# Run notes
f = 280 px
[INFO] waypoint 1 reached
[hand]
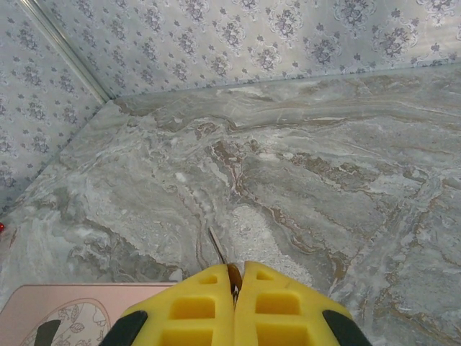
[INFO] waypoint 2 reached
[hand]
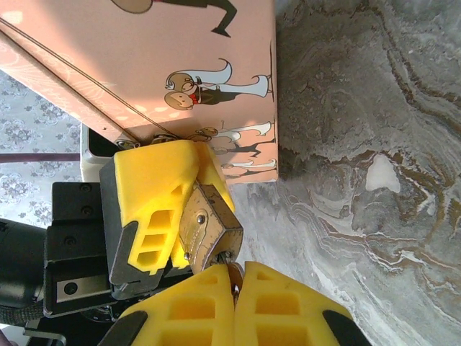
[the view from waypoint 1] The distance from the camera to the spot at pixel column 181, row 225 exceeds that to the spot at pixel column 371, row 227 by 0.10 m.
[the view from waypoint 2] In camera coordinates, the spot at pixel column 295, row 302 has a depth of 0.07 m.
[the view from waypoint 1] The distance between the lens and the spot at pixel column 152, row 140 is 0.60 m.
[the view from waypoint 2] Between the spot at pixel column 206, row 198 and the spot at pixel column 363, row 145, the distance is 0.09 m.
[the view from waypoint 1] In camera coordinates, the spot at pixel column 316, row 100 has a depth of 0.49 m.
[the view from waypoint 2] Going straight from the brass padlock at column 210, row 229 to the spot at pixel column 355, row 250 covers 0.09 m.
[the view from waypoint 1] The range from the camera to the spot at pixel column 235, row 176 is 0.44 m.
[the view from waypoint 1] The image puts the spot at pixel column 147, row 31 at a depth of 0.62 m.
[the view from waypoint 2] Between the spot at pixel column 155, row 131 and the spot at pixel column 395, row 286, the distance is 0.13 m.
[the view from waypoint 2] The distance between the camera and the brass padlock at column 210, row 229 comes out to 0.10 m.
